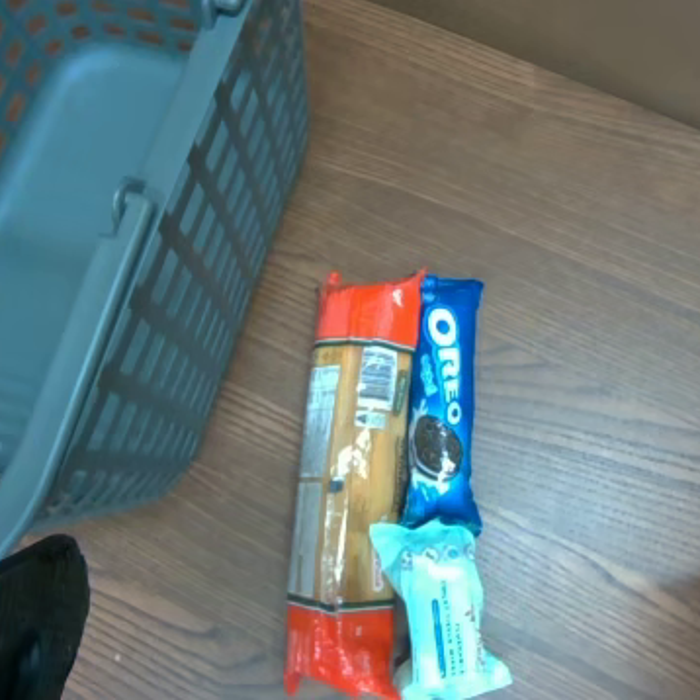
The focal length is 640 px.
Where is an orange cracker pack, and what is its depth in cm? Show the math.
Position in the image: (350, 493)
Opposite edges: (300, 479), (403, 485)
Size in the image = √((403 - 300)² + (485 - 479)²) = 103 px
Physical size ≈ 7.3 cm
Distance from the camera = focal length × physical size / size in the image = 640 × 7.3 / 103 = 45.4 cm
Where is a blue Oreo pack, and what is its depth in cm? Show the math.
Position in the image: (440, 393)
Opposite edges: (441, 518), (458, 280)
Size in the image = √((458 - 441)² + (518 - 280)²) = 239 px
Physical size ≈ 17.8 cm
Distance from the camera = focal length × physical size / size in the image = 640 × 17.8 / 239 = 47.7 cm
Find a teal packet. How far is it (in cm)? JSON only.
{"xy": [450, 671], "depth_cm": 41.0}
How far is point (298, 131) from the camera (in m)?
0.470
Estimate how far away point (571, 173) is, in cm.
54.9
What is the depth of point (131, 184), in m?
0.240
